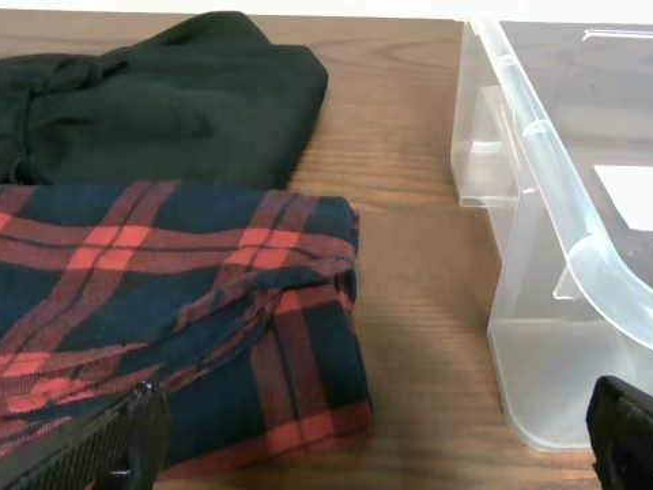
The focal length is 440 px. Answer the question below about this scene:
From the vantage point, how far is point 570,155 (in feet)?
1.14

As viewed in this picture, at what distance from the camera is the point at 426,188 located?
1.089 ft

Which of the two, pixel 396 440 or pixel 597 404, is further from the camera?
pixel 396 440

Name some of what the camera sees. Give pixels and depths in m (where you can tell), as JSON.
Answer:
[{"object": "clear container", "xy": [638, 306]}, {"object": "red plaid shirt", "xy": [136, 313], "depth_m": 0.208}]

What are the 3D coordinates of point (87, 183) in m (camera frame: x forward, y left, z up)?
(0.276, 0.141, 0.037)

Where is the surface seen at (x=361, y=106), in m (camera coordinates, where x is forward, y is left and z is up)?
(0.409, -0.033, 0.128)

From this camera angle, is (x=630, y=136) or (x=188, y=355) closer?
(x=188, y=355)

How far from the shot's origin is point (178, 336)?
7.85 inches

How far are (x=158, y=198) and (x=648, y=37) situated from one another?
1.119 ft

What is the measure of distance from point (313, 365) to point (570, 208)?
12.6 centimetres

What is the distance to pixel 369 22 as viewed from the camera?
0.54 metres

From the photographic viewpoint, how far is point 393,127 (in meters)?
0.39

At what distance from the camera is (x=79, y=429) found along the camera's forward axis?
0.07 m

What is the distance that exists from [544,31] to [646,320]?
0.23 metres

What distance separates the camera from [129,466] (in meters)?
0.09

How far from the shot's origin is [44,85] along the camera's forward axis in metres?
0.33

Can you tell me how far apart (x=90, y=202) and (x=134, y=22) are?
14.76 inches

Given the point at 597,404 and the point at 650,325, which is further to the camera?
the point at 650,325
